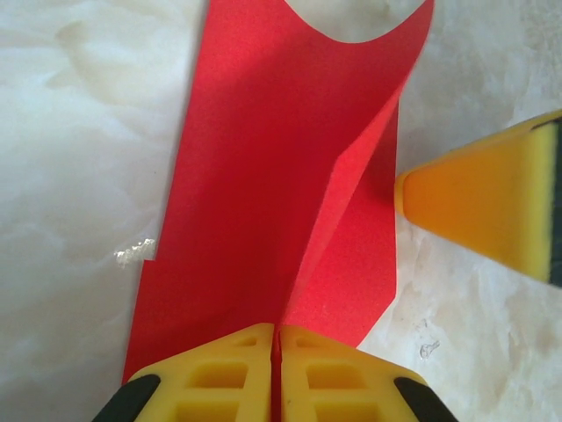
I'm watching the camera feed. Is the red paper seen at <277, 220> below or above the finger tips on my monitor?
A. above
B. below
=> A
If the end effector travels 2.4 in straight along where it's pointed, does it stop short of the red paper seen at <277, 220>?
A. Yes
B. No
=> B
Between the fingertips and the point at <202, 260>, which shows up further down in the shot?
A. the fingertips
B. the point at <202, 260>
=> A
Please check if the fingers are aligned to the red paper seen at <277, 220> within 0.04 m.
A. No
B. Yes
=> B
